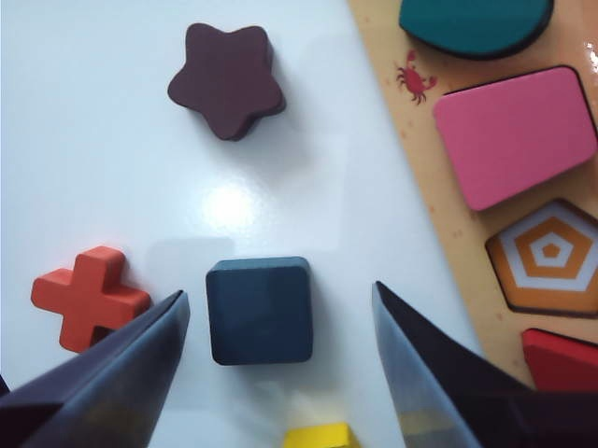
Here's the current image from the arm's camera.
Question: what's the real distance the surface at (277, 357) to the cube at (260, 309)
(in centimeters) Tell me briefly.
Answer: 1.7 centimeters or so.

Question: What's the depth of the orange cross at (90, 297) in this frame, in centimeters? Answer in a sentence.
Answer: It's about 13.6 centimeters away.

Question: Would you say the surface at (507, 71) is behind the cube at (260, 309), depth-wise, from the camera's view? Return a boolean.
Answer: False

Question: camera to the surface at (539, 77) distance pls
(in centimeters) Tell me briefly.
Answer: Close to 10.4 centimeters.

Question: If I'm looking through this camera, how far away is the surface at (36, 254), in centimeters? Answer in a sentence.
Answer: It's about 15.2 centimeters away.

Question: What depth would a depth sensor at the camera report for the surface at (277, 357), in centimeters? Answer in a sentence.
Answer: It's roughly 13.6 centimeters from the lens.

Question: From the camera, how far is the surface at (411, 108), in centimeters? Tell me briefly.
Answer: About 12.4 centimeters.

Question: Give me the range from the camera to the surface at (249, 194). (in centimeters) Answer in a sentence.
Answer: The surface at (249, 194) sits about 14.0 centimeters away.

